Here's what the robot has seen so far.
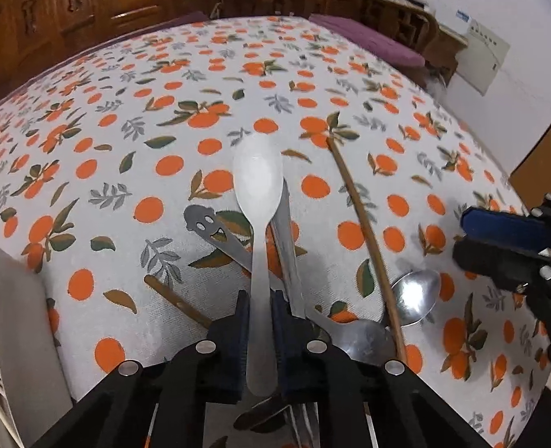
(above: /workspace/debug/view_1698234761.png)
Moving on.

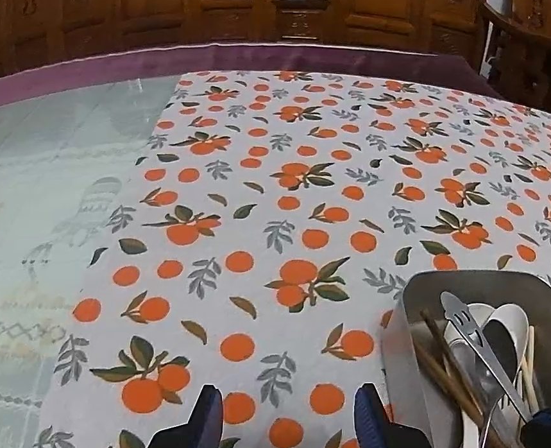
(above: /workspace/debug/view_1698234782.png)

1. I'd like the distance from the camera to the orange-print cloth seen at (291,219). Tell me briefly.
About 33.8 cm.
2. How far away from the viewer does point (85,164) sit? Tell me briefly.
Somewhere near 41.8 cm.
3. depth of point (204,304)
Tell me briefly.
Maybe 27.1 cm.
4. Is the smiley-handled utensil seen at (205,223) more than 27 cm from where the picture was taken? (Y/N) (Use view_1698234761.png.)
N
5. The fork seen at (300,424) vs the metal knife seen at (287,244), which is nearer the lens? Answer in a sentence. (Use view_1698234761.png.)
The fork is nearer the lens.
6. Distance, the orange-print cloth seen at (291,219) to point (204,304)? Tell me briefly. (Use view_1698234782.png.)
11.0 cm
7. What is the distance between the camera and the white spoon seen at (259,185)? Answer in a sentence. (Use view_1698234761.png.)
The depth is 17.0 cm.
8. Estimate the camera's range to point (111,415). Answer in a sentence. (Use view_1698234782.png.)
Its depth is about 20.6 cm.
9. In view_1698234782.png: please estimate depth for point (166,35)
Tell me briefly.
114.1 cm or so.
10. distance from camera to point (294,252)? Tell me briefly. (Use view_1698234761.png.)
Roughly 14.8 cm.
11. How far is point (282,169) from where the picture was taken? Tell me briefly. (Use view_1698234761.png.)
Looks like 18.1 cm.
